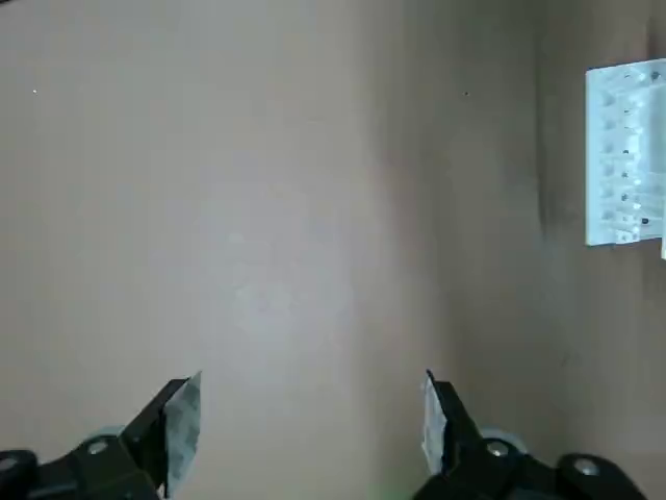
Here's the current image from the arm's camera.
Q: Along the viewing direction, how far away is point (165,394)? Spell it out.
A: One hundred twenty-six millimetres
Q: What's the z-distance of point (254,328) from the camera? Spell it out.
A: Five hundred seventy-seven millimetres
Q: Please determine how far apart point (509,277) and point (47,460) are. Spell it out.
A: Seven hundred fifty-seven millimetres
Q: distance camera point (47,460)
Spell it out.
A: Six hundred thirty-two millimetres
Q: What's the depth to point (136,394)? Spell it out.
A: Six hundred four millimetres
